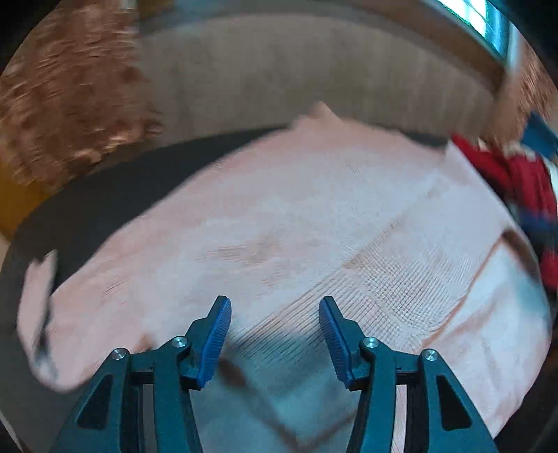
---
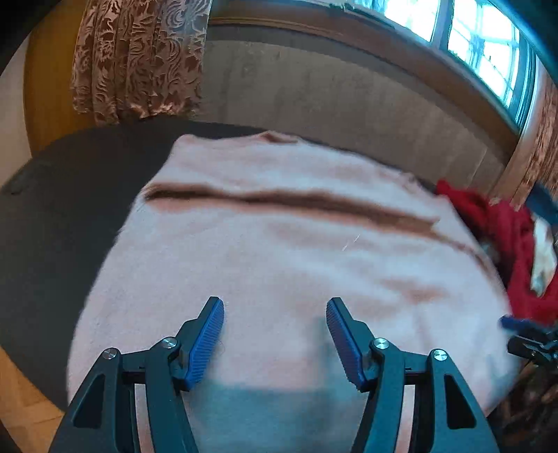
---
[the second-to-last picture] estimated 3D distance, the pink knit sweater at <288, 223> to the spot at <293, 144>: 14 cm
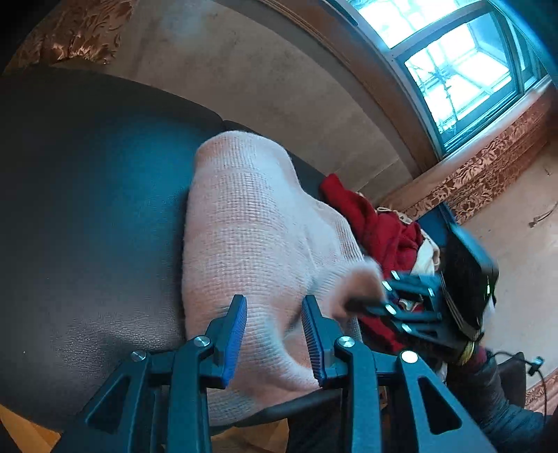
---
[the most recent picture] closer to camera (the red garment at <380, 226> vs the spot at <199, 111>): The spot at <199, 111>
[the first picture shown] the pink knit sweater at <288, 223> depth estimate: 19 cm
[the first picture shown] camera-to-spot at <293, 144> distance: 27 cm
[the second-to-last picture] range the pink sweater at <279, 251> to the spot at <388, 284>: 10 cm
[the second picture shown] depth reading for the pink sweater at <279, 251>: 18 cm
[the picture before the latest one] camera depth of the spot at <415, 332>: 14 cm
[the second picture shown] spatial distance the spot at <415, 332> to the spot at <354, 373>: 12 cm
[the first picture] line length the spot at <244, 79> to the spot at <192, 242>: 47 cm
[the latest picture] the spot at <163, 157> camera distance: 26 cm
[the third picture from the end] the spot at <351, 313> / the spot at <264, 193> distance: 14 cm
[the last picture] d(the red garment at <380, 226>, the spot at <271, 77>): 54 cm
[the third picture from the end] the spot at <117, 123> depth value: 31 cm
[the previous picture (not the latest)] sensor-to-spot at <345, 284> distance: 17 cm
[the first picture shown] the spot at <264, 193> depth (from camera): 22 cm
